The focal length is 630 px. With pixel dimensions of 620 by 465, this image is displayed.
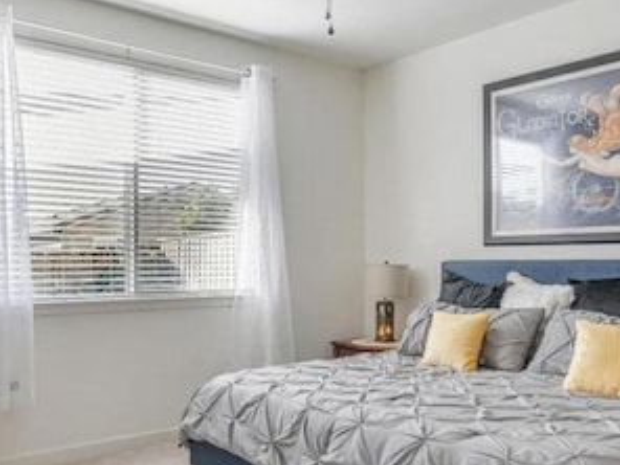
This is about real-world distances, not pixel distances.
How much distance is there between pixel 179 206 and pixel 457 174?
194 cm

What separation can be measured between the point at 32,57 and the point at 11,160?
2.14 ft

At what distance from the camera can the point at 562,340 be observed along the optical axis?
313 cm

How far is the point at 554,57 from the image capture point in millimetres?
4064

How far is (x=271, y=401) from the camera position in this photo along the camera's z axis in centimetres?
255

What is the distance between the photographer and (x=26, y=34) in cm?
351

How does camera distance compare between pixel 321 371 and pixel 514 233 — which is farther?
pixel 514 233

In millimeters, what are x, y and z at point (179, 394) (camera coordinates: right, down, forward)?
(-863, 1069, 4019)

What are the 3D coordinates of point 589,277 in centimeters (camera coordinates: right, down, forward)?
(157, 27, 368)

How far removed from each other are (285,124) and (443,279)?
1.60 metres

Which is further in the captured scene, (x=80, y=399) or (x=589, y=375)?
(x=80, y=399)

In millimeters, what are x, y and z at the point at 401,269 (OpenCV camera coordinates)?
(641, 274, 4565)

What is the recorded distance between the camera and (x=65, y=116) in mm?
3649

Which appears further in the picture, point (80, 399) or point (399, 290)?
point (399, 290)

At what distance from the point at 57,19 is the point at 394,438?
9.88 feet

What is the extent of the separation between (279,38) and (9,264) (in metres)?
2.40

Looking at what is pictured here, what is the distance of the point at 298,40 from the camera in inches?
180

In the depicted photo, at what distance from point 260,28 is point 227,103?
1.74 ft

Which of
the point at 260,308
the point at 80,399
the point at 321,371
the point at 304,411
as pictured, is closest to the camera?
the point at 304,411

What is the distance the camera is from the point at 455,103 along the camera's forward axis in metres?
4.58

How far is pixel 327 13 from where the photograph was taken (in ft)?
12.3

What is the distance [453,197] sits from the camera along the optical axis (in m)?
4.55

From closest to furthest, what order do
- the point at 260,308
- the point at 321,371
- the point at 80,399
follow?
1. the point at 321,371
2. the point at 80,399
3. the point at 260,308
